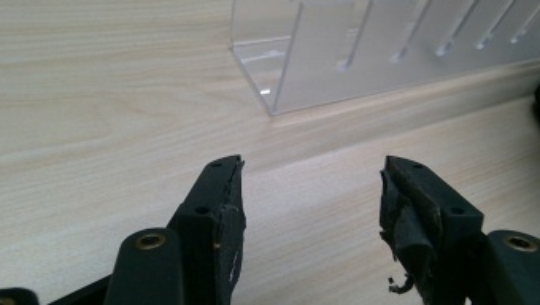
1. Tell me whether the point at (205, 193) is closer to the camera than the point at (54, 37). Answer yes or no.
Yes
2. Tell me the distance between the camera and the point at (340, 235). Report lengths in cm. Round it.
16
3. Please verify whether the lens is less than 9 cm from the point at (467, 42). Answer yes or no.
No
4. How far away does the point at (145, 193) sit from the point where this was shot in cm? Round it.
16
5. Say whether the point at (348, 275) is located less than 9 cm from the camera that shot this. Answer yes or no.
No
6. Depth reading at the point at (420, 194) in cm? Round it.
8
7. Taking depth into account, what's the distance between the point at (54, 37) and the point at (420, 194) in cm? Round it.
22
